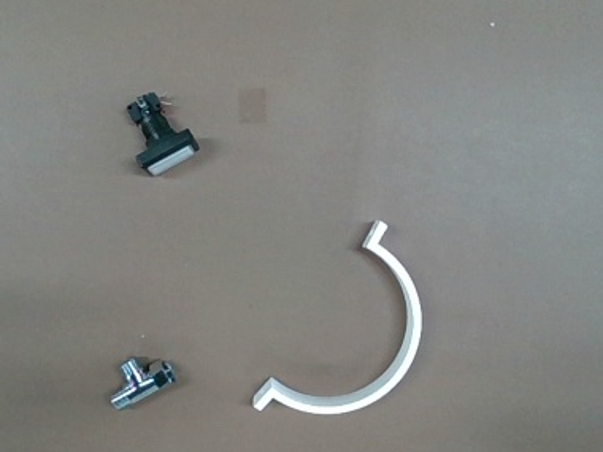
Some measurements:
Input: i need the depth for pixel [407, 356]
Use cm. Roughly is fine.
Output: Its depth is about 54 cm.
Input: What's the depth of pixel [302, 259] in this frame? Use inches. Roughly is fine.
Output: It's roughly 21 in from the lens.
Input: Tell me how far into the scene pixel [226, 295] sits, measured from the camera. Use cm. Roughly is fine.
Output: I'd estimate 54 cm.
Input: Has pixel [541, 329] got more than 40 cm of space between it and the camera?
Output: yes
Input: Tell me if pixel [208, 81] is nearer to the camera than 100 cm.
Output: yes
